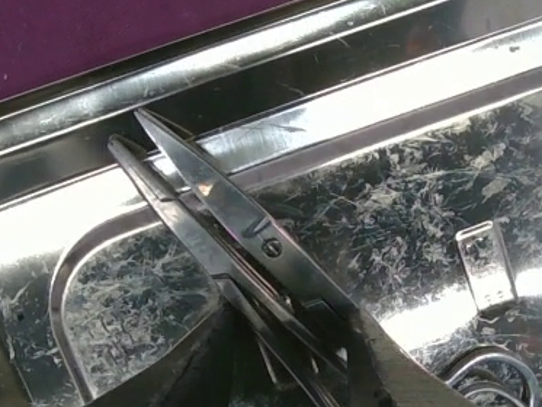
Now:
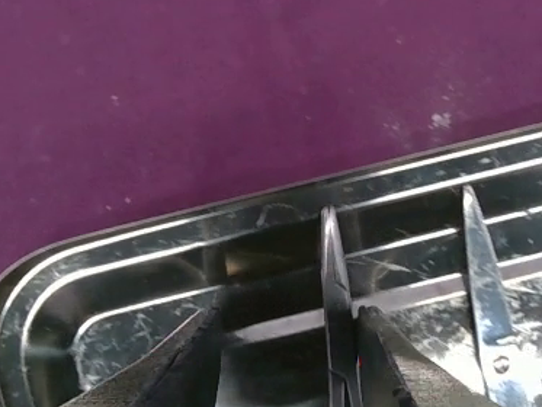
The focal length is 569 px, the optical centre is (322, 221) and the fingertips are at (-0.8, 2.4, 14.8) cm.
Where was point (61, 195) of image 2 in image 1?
out of view
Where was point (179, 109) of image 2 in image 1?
out of view
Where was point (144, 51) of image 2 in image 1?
out of view
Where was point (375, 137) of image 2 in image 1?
out of view
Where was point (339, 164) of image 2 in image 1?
[225, 25]
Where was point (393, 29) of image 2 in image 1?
out of view
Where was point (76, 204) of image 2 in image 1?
out of view
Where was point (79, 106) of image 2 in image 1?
out of view
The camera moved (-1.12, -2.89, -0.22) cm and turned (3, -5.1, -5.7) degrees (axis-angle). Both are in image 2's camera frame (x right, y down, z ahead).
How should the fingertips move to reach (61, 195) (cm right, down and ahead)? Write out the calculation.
Same point in image 1: out of view, so can't triangulate
Depth: about 15.0 cm
Right of the camera = (x - centre x) * depth / focal length = (61 - 322) * 15.0 / 569 = -6.9 cm
Down from the camera = (y - centre y) * depth / focal length = (195 - 221) * 15.0 / 569 = -0.7 cm
Offset = (right, down, depth) - fingertips = (-6.9, -0.7, 15.0) - (-0.8, 2.4, 14.8) = (-6.1, -3.1, 0.2) cm
Is that point where the fingertips would close? no
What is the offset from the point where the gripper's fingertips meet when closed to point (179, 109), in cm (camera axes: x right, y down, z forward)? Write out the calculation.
Same point in image 1: out of view, so can't triangulate
Depth: about 14.8 cm
Right of the camera = (x - centre x) * depth / focal length = (179 - 322) * 14.8 / 569 = -3.7 cm
Down from the camera = (y - centre y) * depth / focal length = (109 - 221) * 14.8 / 569 = -2.9 cm
Offset = (right, down, depth) - fingertips = (-3.7, -2.9, 14.8) - (-0.8, 2.4, 14.8) = (-2.9, -5.3, 0.0) cm
Is that point where the fingertips would close? no
